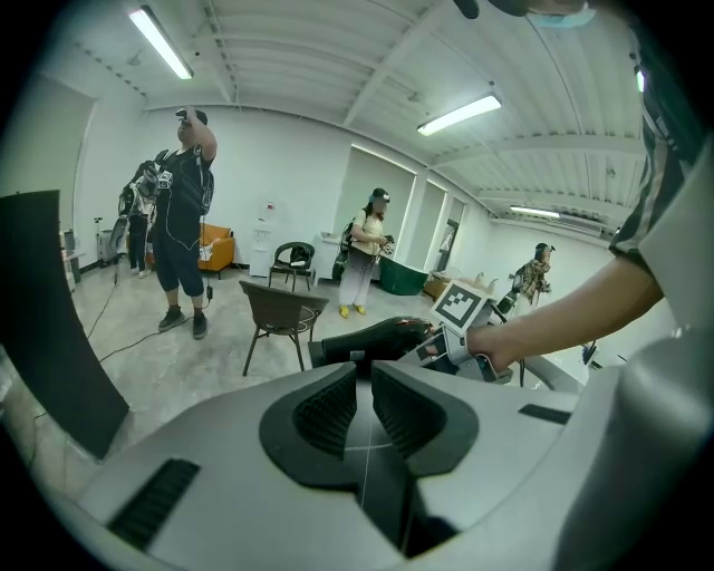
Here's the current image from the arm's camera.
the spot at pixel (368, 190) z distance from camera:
287 centimetres
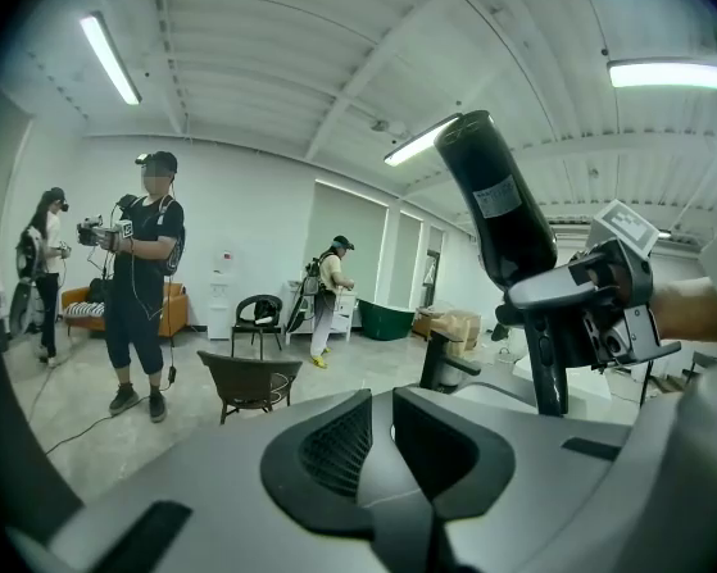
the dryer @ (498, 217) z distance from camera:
13 centimetres
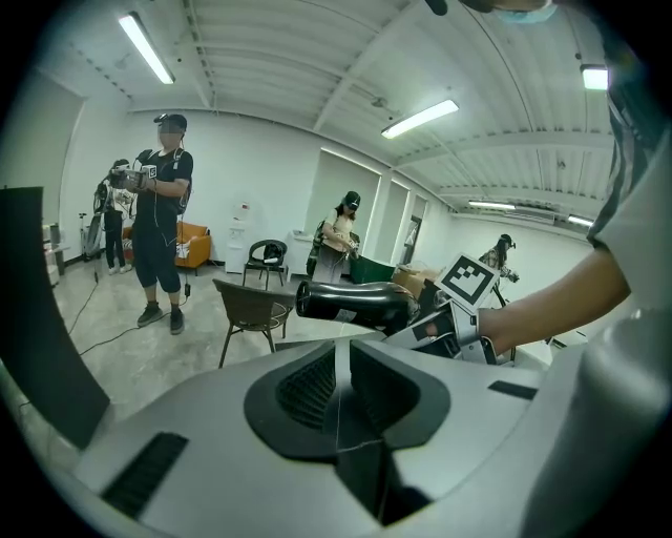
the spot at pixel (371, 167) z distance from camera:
307 centimetres
